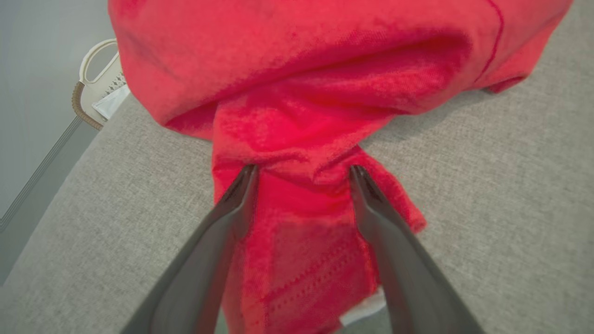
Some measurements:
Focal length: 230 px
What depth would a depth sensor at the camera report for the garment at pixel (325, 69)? about 8.0 cm
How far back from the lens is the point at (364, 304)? about 8.5 cm
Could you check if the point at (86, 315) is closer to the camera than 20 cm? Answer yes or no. yes
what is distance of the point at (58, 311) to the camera about 10.6 cm
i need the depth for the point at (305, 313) about 8.7 cm
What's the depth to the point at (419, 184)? about 10.0 cm
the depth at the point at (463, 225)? about 9.3 cm
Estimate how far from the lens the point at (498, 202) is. about 9.4 cm
